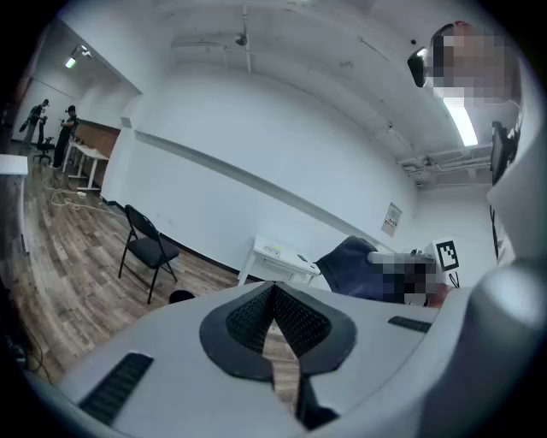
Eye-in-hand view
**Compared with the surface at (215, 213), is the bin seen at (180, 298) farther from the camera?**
No.

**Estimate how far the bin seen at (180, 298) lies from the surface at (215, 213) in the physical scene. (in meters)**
That's roughly 1.183 meters.

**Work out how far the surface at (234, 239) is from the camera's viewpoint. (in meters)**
Roughly 1.839 meters from the viewpoint.

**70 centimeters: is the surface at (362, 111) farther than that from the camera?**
Yes.

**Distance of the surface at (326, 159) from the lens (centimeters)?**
That's 168.7 centimeters.

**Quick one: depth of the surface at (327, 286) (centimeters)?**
Roughly 203.2 centimeters.

